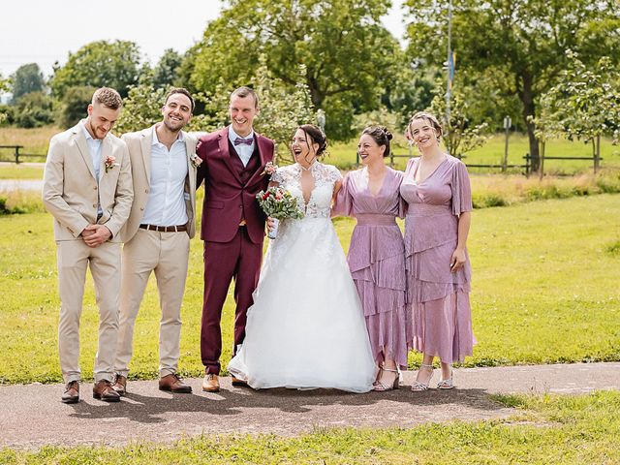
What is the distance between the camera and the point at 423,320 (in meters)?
8.08

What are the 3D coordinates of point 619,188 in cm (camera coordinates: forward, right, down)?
(2889, 901, -128)

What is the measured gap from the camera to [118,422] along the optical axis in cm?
666

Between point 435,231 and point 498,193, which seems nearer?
point 435,231

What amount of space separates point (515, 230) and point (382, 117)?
17722 mm

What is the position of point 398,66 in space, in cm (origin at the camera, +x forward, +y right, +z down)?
(4922, 440, -824)

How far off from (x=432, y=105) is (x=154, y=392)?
2129 cm

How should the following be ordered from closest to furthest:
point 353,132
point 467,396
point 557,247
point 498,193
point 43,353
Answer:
point 467,396
point 43,353
point 557,247
point 498,193
point 353,132

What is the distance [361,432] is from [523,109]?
4241cm

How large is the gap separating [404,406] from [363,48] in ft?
134

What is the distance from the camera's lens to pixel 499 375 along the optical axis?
861 centimetres

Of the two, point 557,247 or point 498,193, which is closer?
point 557,247

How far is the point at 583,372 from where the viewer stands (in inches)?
344

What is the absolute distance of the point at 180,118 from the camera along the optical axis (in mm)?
7688

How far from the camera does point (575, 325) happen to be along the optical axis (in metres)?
11.1

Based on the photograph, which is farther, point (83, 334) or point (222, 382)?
point (83, 334)

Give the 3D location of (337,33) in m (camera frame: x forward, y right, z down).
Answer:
(46.84, 1.30, -9.40)

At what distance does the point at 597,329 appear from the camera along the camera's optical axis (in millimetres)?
10773

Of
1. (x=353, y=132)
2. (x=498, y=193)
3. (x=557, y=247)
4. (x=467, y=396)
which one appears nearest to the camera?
(x=467, y=396)

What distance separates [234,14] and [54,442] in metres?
43.1

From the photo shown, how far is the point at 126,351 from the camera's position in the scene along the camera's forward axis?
25.5ft

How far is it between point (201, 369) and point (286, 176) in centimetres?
193

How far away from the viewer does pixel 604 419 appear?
6.60 m
